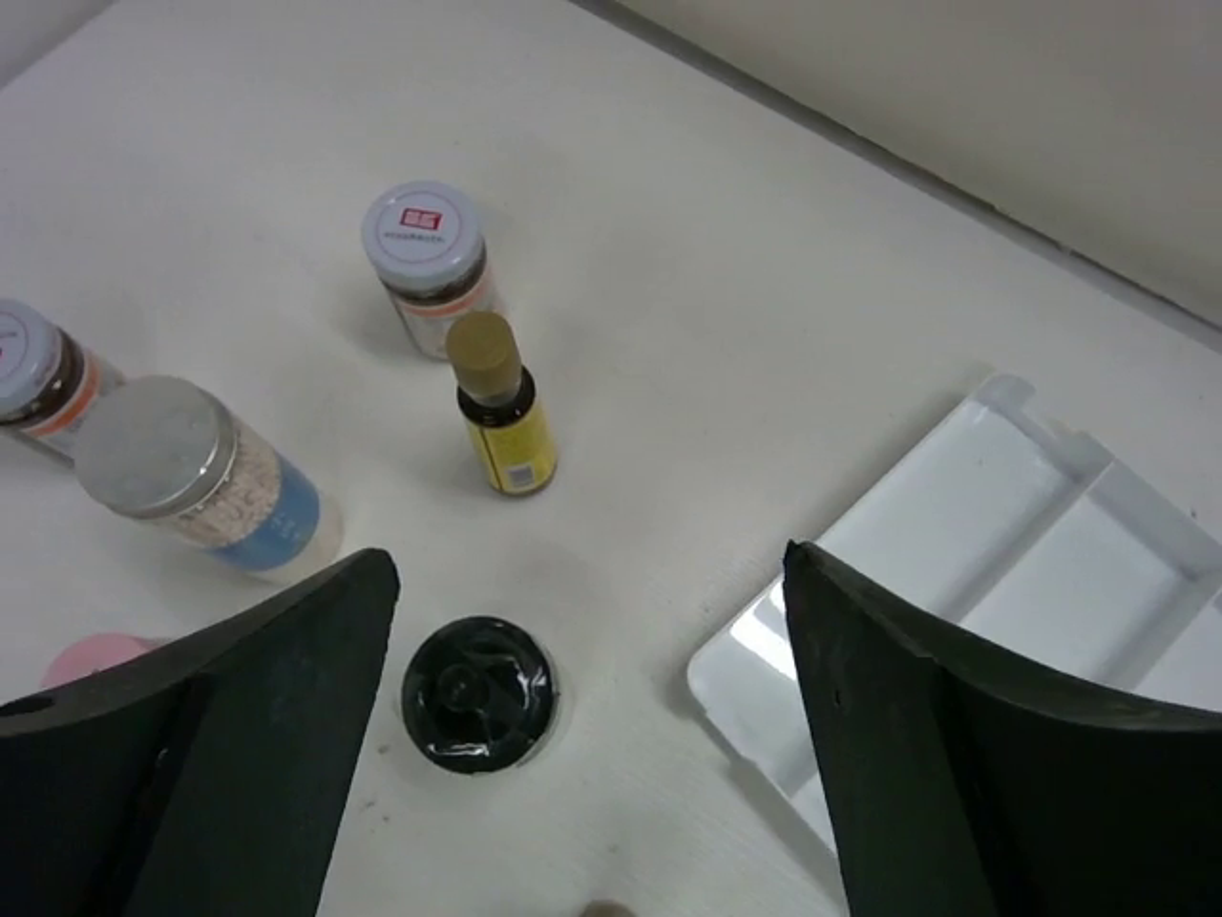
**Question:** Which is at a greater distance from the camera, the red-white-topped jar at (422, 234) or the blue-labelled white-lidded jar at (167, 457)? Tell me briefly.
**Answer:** The red-white-topped jar is further.

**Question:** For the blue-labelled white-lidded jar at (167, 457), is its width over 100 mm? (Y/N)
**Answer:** N

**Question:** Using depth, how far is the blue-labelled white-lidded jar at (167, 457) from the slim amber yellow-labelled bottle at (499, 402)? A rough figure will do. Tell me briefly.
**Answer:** About 132 mm apart.

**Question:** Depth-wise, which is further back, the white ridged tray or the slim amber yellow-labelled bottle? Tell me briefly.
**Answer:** The white ridged tray sits farther back.

